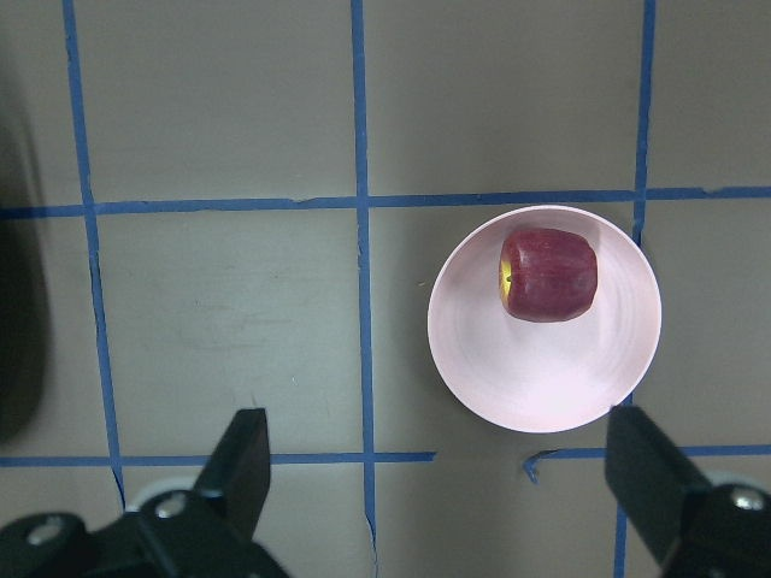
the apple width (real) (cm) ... 7.5
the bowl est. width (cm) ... 19.5
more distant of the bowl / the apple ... bowl
